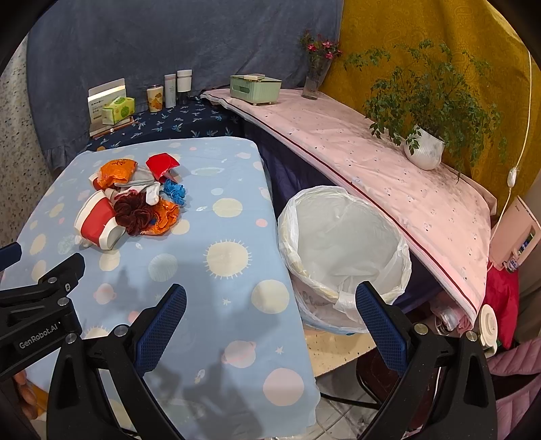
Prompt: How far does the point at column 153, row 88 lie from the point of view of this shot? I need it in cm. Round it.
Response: I'd say 74 cm.

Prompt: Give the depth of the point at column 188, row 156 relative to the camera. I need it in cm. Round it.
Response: About 48 cm.

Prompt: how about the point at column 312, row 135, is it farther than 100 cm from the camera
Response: no

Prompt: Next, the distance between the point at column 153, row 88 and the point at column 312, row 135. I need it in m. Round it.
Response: About 0.83 m.

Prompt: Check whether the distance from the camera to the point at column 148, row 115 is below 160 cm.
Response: yes

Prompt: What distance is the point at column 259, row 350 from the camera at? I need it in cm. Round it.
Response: It's 22 cm away.

